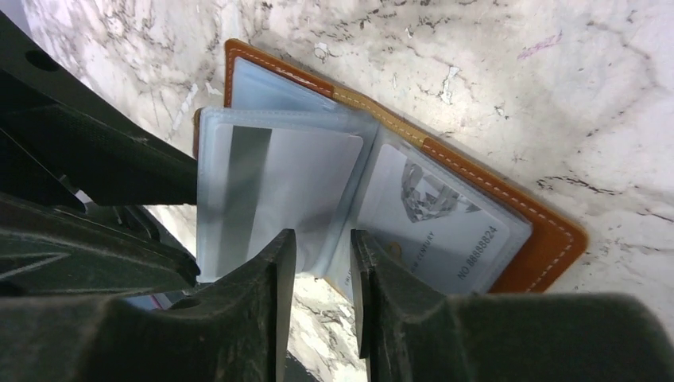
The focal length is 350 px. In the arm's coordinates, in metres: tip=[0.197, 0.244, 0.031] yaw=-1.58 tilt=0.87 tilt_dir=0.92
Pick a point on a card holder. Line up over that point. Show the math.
Card holder: pixel (556, 239)
Going straight down, the gripper lands at: (337, 228)
Offset right in the picture ≈ 0.082 m
Offset up in the picture ≈ 0.024 m, after correcting for the viewing angle (in raw pixels, the point is below the landing spot)
Picture right, in the arm's axes = (cos(yaw), sin(yaw)) = (cos(-1.58), sin(-1.58)) = (-0.009, -1.000)
Picture up, in the arm's axes = (-sin(yaw), cos(yaw)) = (1.000, -0.009)
Move = offset right * picture right + offset up * picture up = 0.082 * (-0.009, -1.000) + 0.024 * (1.000, -0.009) = (0.023, -0.082) m
Goal = tip + move = (0.197, 0.244) + (0.023, -0.082) = (0.220, 0.162) m
Distance to move = sqrt(0.023^2 + (-0.082)^2) = 0.085 m
Lined up before moving (within 0.02 m)? 0.085 >= 0.02, so no
